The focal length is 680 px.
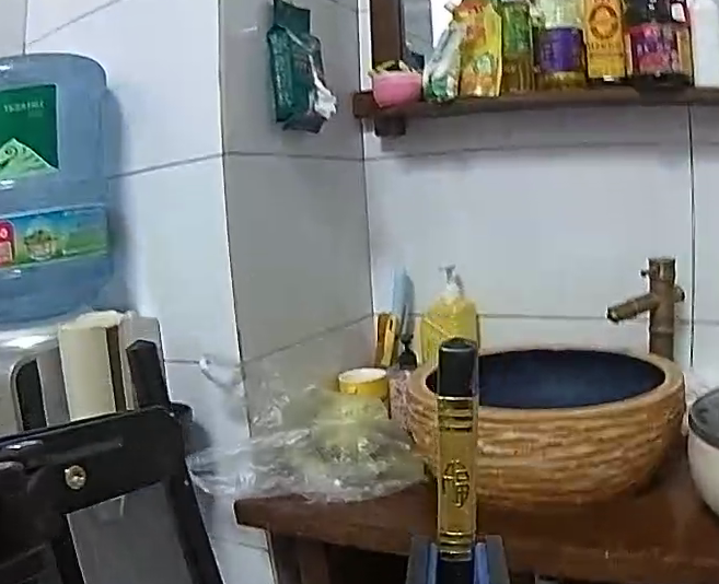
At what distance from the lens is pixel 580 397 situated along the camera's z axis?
1.002m

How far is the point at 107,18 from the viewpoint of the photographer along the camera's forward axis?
1.007m

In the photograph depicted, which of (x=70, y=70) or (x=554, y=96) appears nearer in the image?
(x=70, y=70)

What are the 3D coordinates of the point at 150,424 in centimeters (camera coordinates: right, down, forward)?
(-5.2, 3.1, 15.7)

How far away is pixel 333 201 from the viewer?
46.48 inches

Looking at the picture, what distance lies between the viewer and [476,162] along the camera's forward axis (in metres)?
1.172

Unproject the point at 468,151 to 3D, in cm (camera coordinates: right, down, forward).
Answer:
(19.0, -25.4, 117.7)

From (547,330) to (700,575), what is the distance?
587mm

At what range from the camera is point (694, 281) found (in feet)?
3.330

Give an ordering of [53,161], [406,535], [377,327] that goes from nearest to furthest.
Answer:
[406,535] < [53,161] < [377,327]

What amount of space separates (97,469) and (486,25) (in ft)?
3.473

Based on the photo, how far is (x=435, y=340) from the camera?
115.4cm

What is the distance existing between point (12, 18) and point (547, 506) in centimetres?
125.6

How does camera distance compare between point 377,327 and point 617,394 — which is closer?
point 617,394

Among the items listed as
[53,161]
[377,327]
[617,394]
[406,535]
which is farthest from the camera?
[377,327]

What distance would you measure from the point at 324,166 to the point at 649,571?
32.29 inches

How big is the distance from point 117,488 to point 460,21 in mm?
1087

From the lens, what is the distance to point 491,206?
46.04 inches

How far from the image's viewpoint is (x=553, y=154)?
1106mm

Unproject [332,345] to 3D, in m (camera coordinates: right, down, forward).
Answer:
(-0.048, 0.092, 1.174)

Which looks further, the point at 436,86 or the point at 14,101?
the point at 436,86

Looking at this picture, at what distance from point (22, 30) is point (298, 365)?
85.5 cm

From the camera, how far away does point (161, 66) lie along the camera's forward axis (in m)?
0.958
